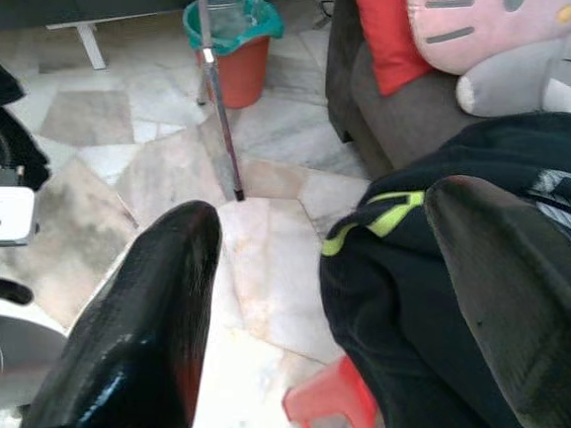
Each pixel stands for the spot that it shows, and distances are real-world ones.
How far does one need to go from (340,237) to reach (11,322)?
320 mm

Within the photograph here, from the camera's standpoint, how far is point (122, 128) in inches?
48.49

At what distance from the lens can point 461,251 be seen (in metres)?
0.087

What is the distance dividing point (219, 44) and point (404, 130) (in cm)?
56.3

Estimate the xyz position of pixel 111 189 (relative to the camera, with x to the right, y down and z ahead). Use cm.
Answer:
(-48.0, -6.8, 109.8)

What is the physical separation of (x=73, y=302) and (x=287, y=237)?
526mm

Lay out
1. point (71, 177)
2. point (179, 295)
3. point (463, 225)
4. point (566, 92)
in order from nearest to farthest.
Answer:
1. point (179, 295)
2. point (463, 225)
3. point (566, 92)
4. point (71, 177)

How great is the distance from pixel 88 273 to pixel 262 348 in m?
0.453

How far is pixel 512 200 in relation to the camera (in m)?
0.078

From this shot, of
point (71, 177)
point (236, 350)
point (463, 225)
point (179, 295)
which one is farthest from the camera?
point (71, 177)

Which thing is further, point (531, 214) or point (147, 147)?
point (147, 147)

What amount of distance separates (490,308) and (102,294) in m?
0.069

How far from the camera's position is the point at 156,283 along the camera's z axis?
61 mm

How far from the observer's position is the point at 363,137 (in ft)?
3.385

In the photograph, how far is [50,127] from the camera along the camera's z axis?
1221 millimetres

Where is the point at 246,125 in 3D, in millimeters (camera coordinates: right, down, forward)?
(-122, -280, 1260)

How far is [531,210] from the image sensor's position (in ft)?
0.245

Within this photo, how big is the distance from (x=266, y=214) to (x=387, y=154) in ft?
1.185

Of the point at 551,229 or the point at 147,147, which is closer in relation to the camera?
the point at 551,229

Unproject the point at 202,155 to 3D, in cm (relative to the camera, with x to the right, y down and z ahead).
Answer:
(-24.6, -17.2, 118.0)

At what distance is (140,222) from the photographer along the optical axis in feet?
3.414

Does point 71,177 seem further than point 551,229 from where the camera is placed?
Yes

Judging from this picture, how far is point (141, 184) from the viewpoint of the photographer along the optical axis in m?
1.112
